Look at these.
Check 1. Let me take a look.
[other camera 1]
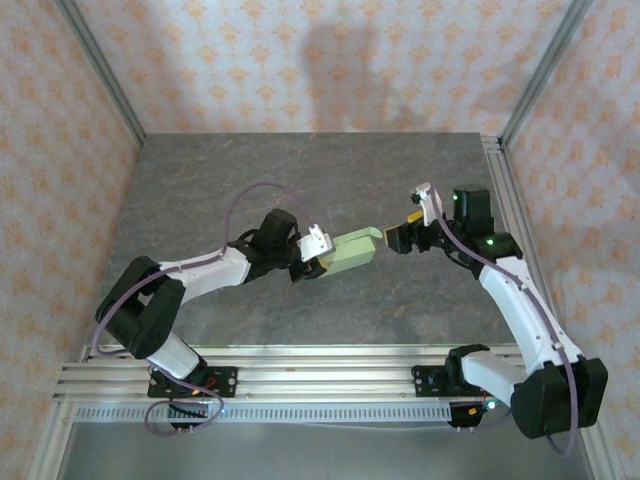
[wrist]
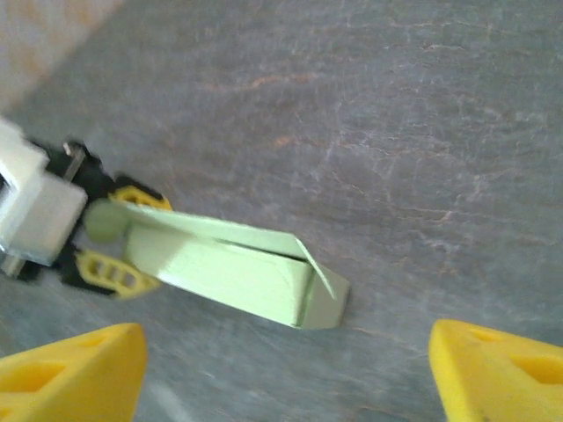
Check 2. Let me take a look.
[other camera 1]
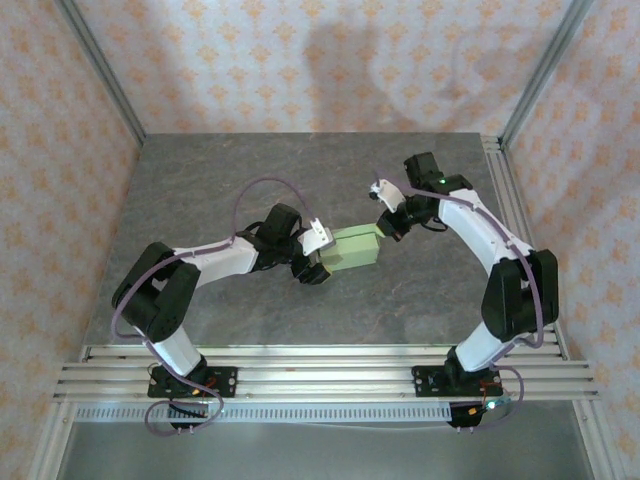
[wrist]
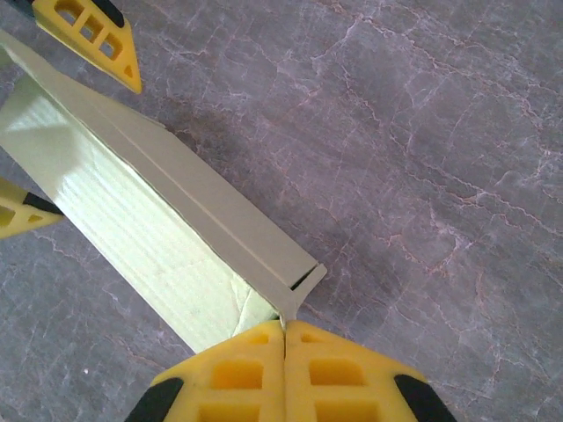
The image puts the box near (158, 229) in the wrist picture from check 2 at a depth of 125 millimeters.
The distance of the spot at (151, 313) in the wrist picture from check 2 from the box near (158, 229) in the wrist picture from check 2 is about 140 millimeters.
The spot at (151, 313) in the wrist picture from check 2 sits 239 millimeters from the camera.
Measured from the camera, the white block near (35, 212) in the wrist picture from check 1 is 173 millimeters away.
